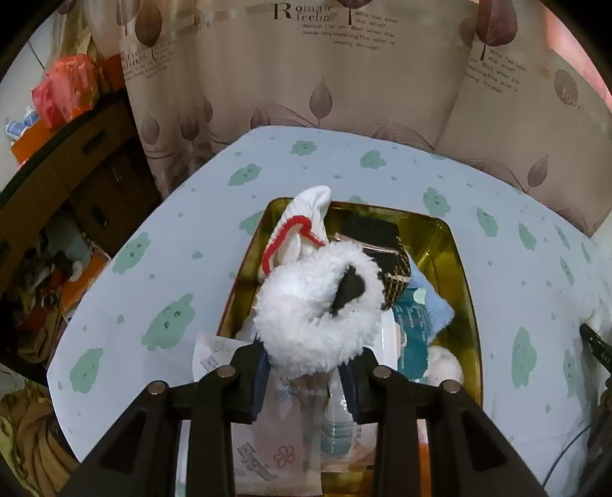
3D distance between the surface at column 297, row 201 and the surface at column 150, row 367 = 19 centimetres
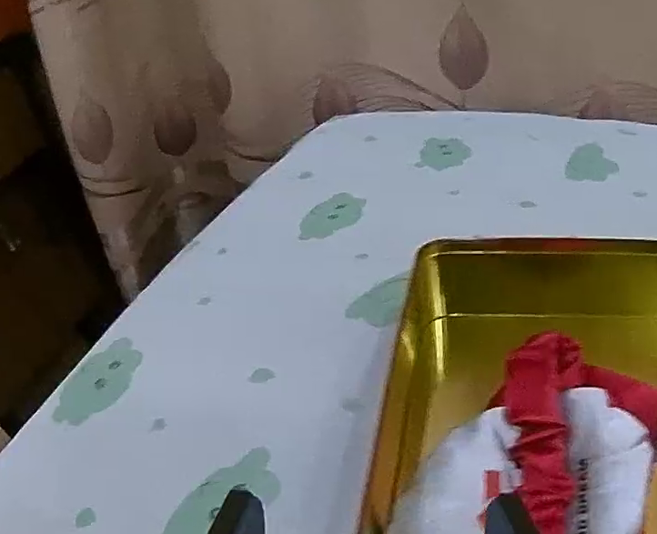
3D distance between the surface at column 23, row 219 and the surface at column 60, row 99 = 25 centimetres
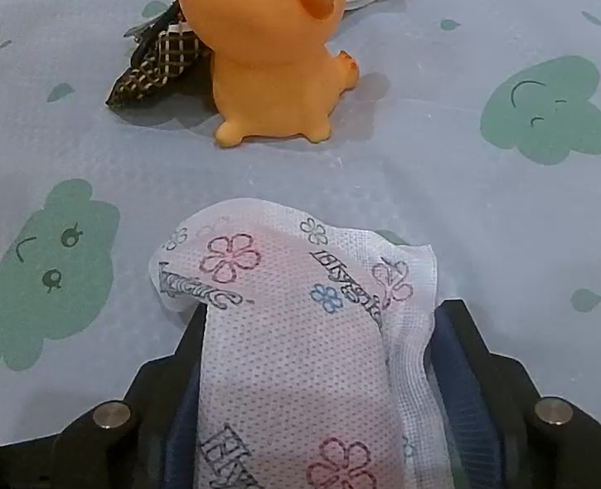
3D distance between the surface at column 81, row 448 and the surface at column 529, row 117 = 16 centimetres
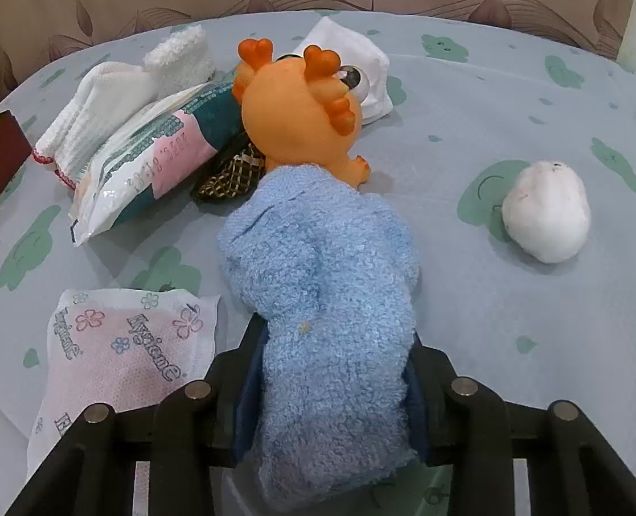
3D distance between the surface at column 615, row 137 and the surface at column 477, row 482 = 27 centimetres
